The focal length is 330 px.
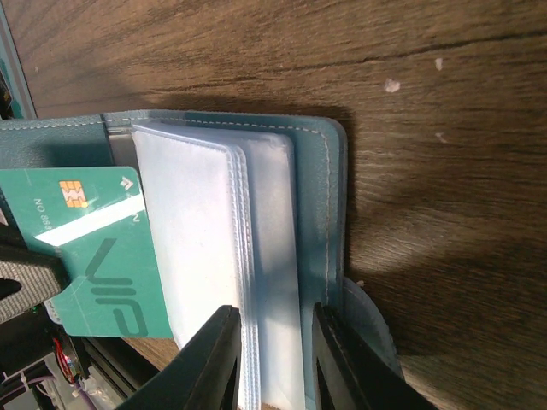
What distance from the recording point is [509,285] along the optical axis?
6.4cm

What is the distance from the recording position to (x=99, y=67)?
0.143 metres

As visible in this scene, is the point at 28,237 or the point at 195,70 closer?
the point at 195,70

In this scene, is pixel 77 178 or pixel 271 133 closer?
pixel 271 133

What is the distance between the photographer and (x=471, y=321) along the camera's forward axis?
0.072 m

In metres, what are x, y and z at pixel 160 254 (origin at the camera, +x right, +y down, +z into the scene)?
(-0.043, 0.019, 0.127)

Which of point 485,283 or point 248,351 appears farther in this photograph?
point 248,351

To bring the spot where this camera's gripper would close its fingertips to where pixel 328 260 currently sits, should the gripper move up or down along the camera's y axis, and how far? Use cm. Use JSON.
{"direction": "up", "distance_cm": 2.0}

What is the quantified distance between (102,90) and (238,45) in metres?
0.090

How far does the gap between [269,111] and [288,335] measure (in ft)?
0.210

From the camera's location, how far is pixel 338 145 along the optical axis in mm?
75

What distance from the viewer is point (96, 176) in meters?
0.119

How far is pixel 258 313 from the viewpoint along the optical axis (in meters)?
0.097

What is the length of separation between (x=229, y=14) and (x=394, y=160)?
58 mm

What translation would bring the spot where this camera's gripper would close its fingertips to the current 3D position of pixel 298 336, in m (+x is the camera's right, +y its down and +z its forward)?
(0.006, 0.004, 0.001)

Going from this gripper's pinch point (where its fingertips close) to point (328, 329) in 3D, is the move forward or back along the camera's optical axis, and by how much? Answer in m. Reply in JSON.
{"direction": "back", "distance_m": 0.017}

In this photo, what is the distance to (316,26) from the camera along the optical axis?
7.3 cm

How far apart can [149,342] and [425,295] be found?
200 mm

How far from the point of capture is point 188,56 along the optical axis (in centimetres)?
10.4

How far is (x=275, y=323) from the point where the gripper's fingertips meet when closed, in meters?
0.002

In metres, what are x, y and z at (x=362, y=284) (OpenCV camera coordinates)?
(0.024, 0.021, 0.088)

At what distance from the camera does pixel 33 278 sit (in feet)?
0.439

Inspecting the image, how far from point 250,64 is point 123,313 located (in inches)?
4.81

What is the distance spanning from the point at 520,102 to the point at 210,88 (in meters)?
0.078

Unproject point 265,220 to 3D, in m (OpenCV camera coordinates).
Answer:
(-0.002, 0.004, 0.085)

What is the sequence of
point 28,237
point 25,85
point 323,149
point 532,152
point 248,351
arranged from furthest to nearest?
point 25,85, point 28,237, point 248,351, point 323,149, point 532,152

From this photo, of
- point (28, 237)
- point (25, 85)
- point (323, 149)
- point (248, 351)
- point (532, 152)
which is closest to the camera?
point (532, 152)
